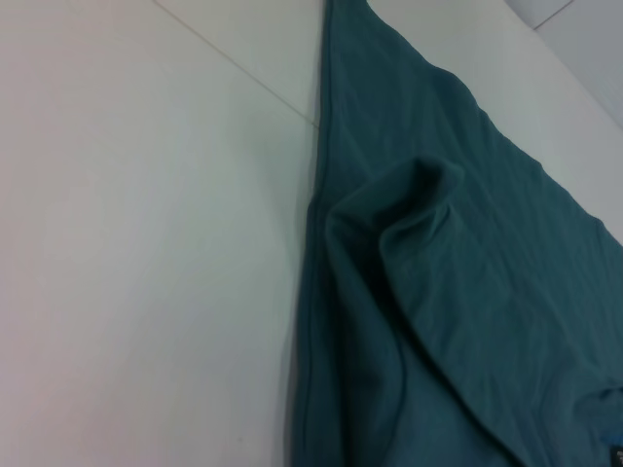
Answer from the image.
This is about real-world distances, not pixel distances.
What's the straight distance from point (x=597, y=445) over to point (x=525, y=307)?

0.090 meters

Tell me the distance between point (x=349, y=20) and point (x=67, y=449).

0.336 meters

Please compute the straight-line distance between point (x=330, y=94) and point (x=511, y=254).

0.177 meters

